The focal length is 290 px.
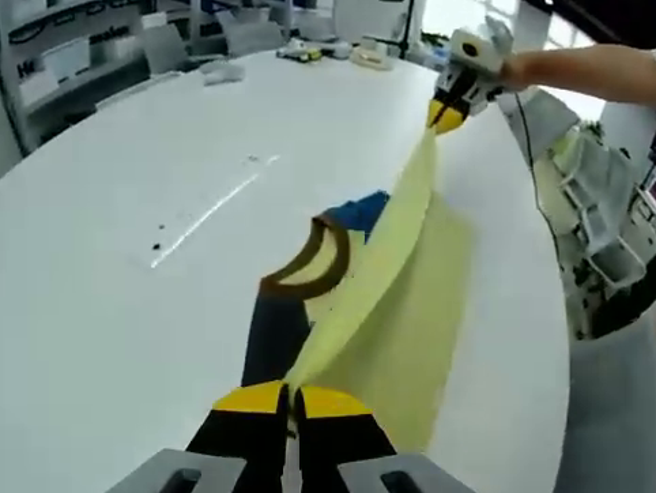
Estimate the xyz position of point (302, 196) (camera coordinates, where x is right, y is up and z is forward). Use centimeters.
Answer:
(-3.6, 7.1, 41.0)

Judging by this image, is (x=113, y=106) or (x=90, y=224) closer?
(x=90, y=224)

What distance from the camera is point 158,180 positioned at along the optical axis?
38.9cm

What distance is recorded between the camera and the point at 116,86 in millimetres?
1314

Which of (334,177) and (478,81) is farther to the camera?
(334,177)

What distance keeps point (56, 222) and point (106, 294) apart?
0.200 meters

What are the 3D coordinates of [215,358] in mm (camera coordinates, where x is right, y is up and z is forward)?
(-101, -103, 236)

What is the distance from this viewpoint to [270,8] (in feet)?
8.052

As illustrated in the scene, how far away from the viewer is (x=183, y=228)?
333 millimetres

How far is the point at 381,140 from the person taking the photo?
0.583m

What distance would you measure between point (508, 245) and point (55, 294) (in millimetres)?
670

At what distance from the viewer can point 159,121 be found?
1.731ft

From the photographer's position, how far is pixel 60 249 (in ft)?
0.879

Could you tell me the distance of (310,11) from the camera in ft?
10.672

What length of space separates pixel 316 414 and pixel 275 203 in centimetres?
33.4

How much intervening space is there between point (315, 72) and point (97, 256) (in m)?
0.940

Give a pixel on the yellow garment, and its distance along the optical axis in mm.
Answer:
[398,311], 304 mm

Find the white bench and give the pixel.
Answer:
(85, 283)

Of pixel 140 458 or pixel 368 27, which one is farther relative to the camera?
pixel 368 27
